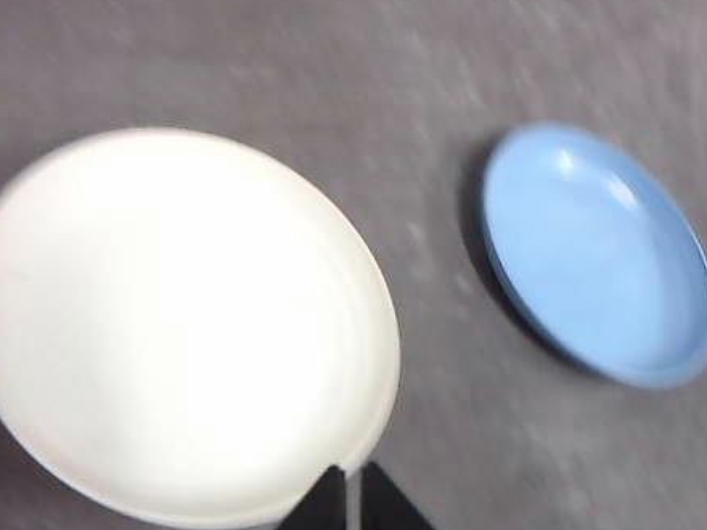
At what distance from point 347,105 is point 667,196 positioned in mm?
263

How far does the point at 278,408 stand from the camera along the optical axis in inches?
14.06

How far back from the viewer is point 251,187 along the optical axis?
40.5 cm

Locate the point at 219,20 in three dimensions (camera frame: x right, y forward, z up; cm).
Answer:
(-8.5, 47.6, 15.5)

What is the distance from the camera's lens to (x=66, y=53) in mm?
410

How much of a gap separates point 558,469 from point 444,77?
0.972 feet

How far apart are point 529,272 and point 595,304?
5.7cm

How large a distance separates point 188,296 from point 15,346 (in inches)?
3.42

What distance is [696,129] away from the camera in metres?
0.693

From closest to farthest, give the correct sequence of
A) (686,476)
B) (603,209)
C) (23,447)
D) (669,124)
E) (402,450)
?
(23,447) → (402,450) → (686,476) → (603,209) → (669,124)

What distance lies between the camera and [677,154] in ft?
2.151

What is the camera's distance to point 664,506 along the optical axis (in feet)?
1.456

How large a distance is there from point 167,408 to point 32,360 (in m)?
0.062

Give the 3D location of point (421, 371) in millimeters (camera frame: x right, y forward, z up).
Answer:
(39, 413, -61)

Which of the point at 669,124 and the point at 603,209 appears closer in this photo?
the point at 603,209

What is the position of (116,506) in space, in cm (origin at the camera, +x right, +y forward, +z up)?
(-9.3, 28.1, -9.5)

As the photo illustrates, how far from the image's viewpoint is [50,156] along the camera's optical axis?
37.6cm

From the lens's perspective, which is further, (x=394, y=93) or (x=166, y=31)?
(x=394, y=93)

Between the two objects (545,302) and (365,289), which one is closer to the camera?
(365,289)

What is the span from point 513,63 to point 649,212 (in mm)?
163

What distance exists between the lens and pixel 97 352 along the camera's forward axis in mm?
333

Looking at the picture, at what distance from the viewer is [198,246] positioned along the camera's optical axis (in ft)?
1.266

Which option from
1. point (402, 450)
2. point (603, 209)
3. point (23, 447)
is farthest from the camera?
point (603, 209)
